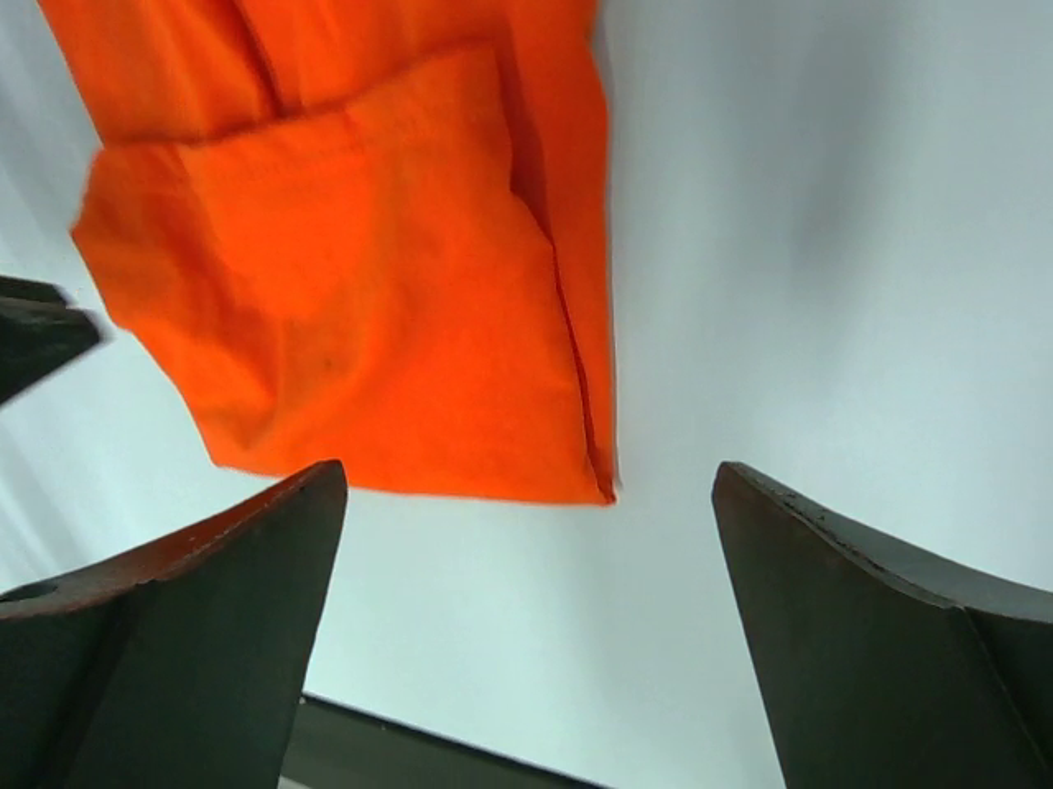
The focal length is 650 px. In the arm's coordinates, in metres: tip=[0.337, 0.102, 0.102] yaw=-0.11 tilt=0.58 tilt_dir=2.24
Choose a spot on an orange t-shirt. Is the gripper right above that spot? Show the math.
Orange t-shirt: pixel (361, 280)
Where the gripper would land: (636, 341)
Error right in the image ~ -0.093 m
Error up in the image ~ 0.017 m
Image right, in the arm's axes = (cos(yaw), sin(yaw)) = (cos(-0.11), sin(-0.11)) = (0.994, -0.110)
Image up, in the arm's axes = (-sin(yaw), cos(yaw)) = (0.110, 0.994)
Move = error right * image right + error up * image up = -0.093 * (0.994, -0.110) + 0.017 * (0.110, 0.994) = (-0.091, 0.027) m
New position = tip + move = (0.337, 0.102) + (-0.091, 0.027) = (0.246, 0.129) m
Length of the move = sqrt((-0.091)**2 + 0.027**2) = 0.095 m
Lined up (within 0.02 m)? 0.095 >= 0.02, so no
